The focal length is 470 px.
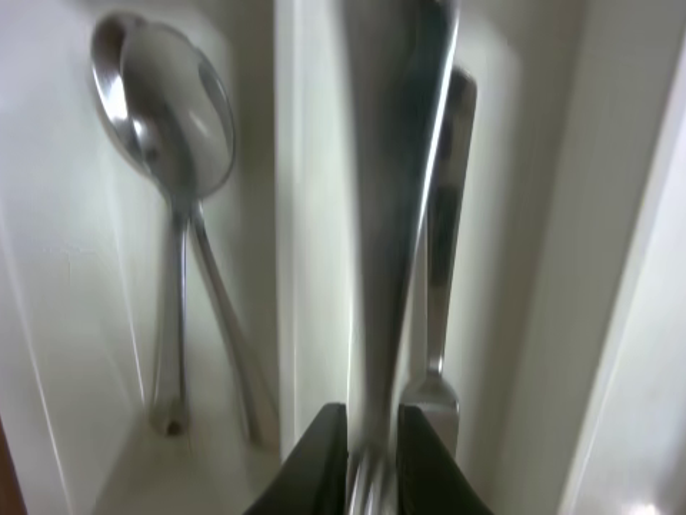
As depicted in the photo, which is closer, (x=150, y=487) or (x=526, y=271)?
(x=526, y=271)

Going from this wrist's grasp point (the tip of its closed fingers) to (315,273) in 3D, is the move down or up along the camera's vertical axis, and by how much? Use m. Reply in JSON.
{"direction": "up", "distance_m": 0.029}

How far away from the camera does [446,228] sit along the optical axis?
18.1 cm

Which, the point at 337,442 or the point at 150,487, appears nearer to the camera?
the point at 337,442

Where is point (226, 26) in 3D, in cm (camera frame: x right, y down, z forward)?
(-4.1, -8.2, 16.6)

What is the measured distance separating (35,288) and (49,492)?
0.329 ft

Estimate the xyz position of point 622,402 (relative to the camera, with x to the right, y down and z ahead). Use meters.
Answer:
(0.124, 0.064, 0.198)

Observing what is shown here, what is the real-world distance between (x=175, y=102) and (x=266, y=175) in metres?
0.041

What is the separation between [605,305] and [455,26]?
0.114 meters

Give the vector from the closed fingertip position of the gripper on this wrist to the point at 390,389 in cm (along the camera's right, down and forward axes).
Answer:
(1.8, 2.6, 11.7)

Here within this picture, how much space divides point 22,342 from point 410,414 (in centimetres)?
16.4

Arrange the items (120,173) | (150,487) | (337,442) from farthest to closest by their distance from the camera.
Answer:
(150,487) > (120,173) > (337,442)

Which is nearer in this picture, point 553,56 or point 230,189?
point 553,56

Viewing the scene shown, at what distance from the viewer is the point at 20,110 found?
0.525ft

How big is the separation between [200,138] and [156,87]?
0.022 meters

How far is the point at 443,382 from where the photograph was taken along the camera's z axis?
207 mm

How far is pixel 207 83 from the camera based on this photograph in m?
0.165

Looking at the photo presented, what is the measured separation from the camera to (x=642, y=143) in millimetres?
143

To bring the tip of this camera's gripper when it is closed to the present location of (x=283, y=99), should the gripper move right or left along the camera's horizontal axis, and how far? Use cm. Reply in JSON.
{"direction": "left", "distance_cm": 2.3}

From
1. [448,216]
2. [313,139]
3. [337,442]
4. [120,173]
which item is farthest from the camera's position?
[120,173]

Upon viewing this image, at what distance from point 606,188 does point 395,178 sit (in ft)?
0.246

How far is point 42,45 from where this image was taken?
0.537 ft

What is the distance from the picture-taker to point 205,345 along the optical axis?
0.221m

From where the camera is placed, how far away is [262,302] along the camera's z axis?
0.678 feet

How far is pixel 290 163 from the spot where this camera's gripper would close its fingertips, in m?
0.085

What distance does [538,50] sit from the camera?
15.5 centimetres

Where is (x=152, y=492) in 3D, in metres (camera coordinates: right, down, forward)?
(-0.091, 0.112, 0.225)
